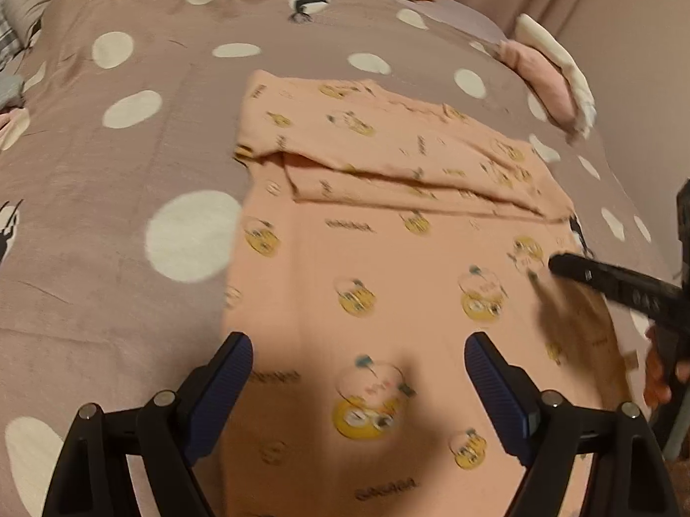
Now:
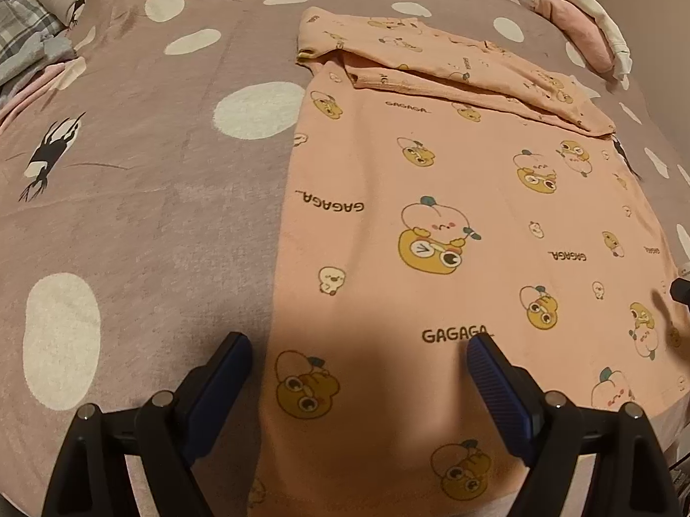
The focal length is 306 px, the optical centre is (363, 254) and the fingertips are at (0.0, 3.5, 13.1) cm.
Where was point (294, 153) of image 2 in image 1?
[226, 316]
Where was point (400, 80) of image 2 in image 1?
[344, 189]
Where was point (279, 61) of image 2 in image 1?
[216, 155]
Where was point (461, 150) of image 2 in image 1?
[403, 284]
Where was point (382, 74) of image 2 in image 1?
[325, 181]
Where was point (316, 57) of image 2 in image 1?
[255, 157]
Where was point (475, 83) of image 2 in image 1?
[427, 179]
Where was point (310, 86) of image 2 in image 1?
[246, 204]
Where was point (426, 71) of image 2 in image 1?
[374, 171]
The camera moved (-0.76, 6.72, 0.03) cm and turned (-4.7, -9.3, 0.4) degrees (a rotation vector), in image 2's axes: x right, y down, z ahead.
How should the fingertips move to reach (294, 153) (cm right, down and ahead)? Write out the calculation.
Match in image 1: (226, 316)
Lens distortion: too large to triangulate
Estimated depth ~ 14.1 cm
Right of the camera ~ -3.3 cm
Down from the camera ~ -5.0 cm
Offset = (right, down, depth) - fingertips = (-3.3, -5.0, 14.1) - (0.0, 3.5, 13.1) = (-3.3, -8.5, 1.0) cm
If I closed now, would that point be between the fingertips? no
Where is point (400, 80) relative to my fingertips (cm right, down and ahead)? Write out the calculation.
Match in image 1: (344, 189)
Lens distortion: too large to triangulate
Estimated depth ~ 19.5 cm
Right of the camera ~ 2.7 cm
Down from the camera ~ -12.7 cm
Offset = (right, down, depth) - fingertips = (2.7, -12.7, 19.5) - (0.0, 3.5, 13.1) = (2.7, -16.2, 6.4) cm
If I closed now, would that point be between the fingertips? no
